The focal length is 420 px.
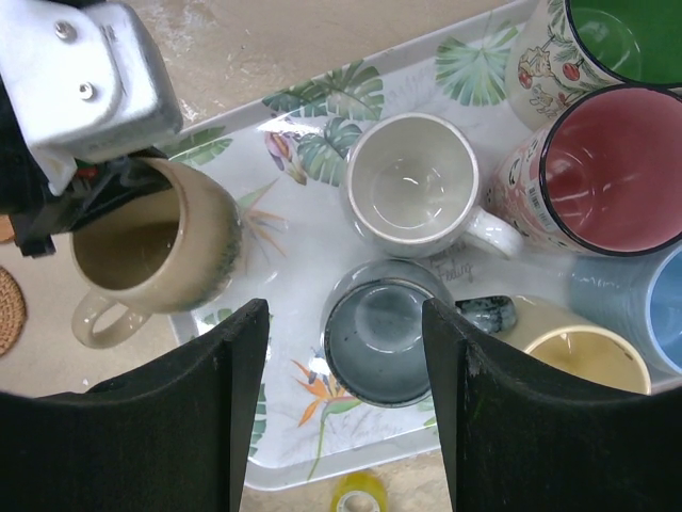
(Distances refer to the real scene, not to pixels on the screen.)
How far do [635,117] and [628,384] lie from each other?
15.4 cm

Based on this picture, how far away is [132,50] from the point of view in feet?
0.44

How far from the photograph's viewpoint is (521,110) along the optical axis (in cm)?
31.2

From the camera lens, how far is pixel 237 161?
0.35m

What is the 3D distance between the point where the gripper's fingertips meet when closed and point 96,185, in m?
0.13

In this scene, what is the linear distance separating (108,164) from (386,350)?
0.23 meters

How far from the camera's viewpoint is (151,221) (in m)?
0.29

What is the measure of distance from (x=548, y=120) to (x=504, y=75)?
0.194 feet

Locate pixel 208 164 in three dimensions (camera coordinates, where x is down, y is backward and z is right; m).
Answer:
(-0.081, -0.352, -0.118)

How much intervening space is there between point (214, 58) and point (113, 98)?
250mm

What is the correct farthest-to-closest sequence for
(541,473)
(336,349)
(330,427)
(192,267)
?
(330,427) > (336,349) > (192,267) > (541,473)

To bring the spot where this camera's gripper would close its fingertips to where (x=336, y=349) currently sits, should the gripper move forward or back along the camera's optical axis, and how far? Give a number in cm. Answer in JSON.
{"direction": "forward", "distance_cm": 12.2}

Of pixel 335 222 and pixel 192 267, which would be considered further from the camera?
pixel 335 222

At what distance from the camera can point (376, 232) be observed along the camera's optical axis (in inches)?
9.86

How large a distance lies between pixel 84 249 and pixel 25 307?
0.19 m

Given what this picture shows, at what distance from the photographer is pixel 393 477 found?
1.166ft

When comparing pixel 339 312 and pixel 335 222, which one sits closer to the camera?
pixel 339 312

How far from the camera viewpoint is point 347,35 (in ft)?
1.11

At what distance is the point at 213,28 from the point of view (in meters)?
0.35

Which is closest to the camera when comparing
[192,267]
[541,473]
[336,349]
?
[541,473]

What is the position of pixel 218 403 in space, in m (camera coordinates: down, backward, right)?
(0.031, -0.092, -0.029)

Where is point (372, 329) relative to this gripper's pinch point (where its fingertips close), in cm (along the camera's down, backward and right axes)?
(3.8, -18.4, 2.0)

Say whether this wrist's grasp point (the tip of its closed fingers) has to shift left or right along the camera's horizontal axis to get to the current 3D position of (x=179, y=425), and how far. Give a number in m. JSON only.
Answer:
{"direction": "left", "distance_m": 0.028}

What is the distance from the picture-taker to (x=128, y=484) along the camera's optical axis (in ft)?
0.20

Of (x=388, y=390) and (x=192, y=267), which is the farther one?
(x=388, y=390)

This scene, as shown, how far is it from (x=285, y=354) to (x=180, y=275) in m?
0.14

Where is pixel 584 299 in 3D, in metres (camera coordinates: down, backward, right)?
(0.027, -0.302, 0.172)
